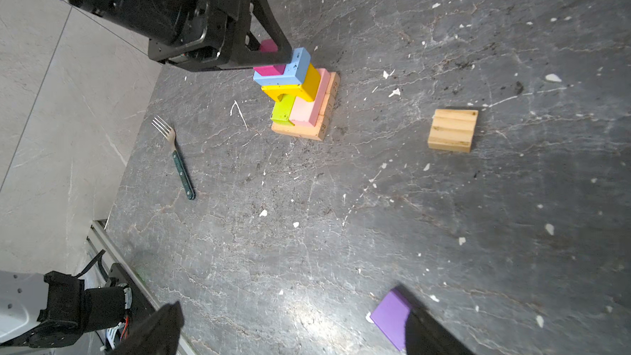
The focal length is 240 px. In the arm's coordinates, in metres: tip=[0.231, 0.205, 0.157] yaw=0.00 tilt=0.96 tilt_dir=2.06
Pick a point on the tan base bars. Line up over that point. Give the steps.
Tan base bars: pixel (329, 105)
Where the gripper would land: (383, 289)
Gap right in the image ≈ -0.032 m
Gap up in the image ≈ 0.182 m
Image right, in the arm's axes = (cos(yaw), sin(yaw)) = (cos(0.00), sin(0.00)) = (1.000, 0.000)
Image up, in the arm's axes = (-sin(yaw), cos(yaw)) = (0.000, 1.000)
Move = gap right * image right + gap up * image up = -0.032 * (1.000, 0.000) + 0.182 * (0.000, 1.000) = (-0.032, 0.182) m
Target = tip + move = (0.231, 0.205) + (-0.032, 0.182) = (0.199, 0.387) m
Distance to move = sqrt((-0.032)^2 + 0.182^2) = 0.185 m
Lined up before moving (within 0.02 m)? 0.185 >= 0.02, so no
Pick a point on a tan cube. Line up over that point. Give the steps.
Tan cube: pixel (451, 130)
Where the gripper would land: (383, 289)
Gap right in the image ≈ 0.075 m
Gap up in the image ≈ 0.115 m
Image right, in the arm's axes = (cos(yaw), sin(yaw)) = (cos(0.00), sin(0.00)) = (1.000, 0.000)
Image up, in the arm's axes = (-sin(yaw), cos(yaw)) = (0.000, 1.000)
Move = gap right * image right + gap up * image up = 0.075 * (1.000, 0.000) + 0.115 * (0.000, 1.000) = (0.075, 0.115) m
Target = tip + move = (0.231, 0.205) + (0.075, 0.115) = (0.306, 0.320) m
Distance to move = sqrt(0.075^2 + 0.115^2) = 0.137 m
Lined up before moving (within 0.02 m)? 0.137 >= 0.02, so no
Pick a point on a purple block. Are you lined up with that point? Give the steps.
Purple block: pixel (390, 317)
Where the gripper would land: (383, 289)
Gap right in the image ≈ 0.007 m
Gap up in the image ≈ -0.018 m
Image right, in the arm's axes = (cos(yaw), sin(yaw)) = (cos(0.00), sin(0.00)) = (1.000, 0.000)
Image up, in the arm's axes = (-sin(yaw), cos(yaw)) = (0.000, 1.000)
Move = gap right * image right + gap up * image up = 0.007 * (1.000, 0.000) + (-0.018) * (0.000, 1.000) = (0.007, -0.018) m
Target = tip + move = (0.231, 0.205) + (0.007, -0.018) = (0.238, 0.187) m
Distance to move = sqrt(0.007^2 + (-0.018)^2) = 0.019 m
Lined up (within 0.02 m)? 0.019 < 0.02, so yes
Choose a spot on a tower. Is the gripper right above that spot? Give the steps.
Tower: pixel (311, 88)
Where the gripper would land: (383, 289)
Gap right in the image ≈ -0.038 m
Gap up in the image ≈ 0.186 m
Image right, in the arm's axes = (cos(yaw), sin(yaw)) = (cos(0.00), sin(0.00)) = (1.000, 0.000)
Image up, in the arm's axes = (-sin(yaw), cos(yaw)) = (0.000, 1.000)
Move = gap right * image right + gap up * image up = -0.038 * (1.000, 0.000) + 0.186 * (0.000, 1.000) = (-0.038, 0.186) m
Target = tip + move = (0.231, 0.205) + (-0.038, 0.186) = (0.193, 0.391) m
Distance to move = sqrt((-0.038)^2 + 0.186^2) = 0.190 m
Lined up (within 0.02 m)? 0.190 >= 0.02, so no
